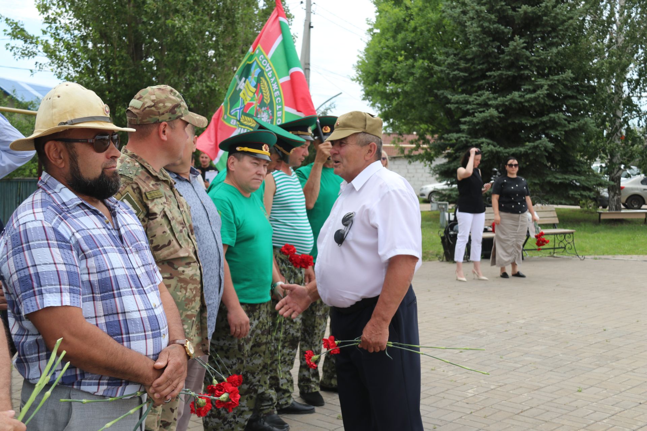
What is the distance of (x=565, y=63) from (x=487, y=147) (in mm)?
4495

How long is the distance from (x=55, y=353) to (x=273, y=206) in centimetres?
342

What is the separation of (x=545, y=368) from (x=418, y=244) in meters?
3.50

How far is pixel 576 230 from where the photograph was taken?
69.0ft

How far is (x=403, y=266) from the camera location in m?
3.38

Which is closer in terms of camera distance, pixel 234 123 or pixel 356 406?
pixel 356 406

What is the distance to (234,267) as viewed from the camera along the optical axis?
4367 mm

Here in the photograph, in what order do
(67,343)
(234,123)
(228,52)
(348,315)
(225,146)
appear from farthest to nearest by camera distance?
(228,52)
(234,123)
(225,146)
(348,315)
(67,343)

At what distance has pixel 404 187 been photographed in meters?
3.60

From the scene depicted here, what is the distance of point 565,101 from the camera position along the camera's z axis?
22938 millimetres

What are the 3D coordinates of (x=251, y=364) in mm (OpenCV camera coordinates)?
(-498, 1039, 4480)

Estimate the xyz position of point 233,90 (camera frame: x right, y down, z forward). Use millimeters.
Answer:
(-1125, -1552, 8008)

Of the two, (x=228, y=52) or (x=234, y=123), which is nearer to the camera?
(x=234, y=123)

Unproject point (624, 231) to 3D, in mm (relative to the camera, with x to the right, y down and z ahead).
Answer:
(9719, 517, 20797)

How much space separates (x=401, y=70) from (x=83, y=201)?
27.8m

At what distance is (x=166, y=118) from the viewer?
3262 mm

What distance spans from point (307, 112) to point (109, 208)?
18.2 ft

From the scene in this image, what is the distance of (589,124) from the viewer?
22.4 meters

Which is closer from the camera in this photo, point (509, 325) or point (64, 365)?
point (64, 365)

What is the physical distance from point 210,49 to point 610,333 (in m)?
11.6

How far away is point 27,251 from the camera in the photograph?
2.21m

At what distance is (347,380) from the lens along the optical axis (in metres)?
3.75

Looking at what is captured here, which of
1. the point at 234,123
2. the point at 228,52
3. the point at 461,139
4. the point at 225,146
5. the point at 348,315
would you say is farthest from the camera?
the point at 461,139
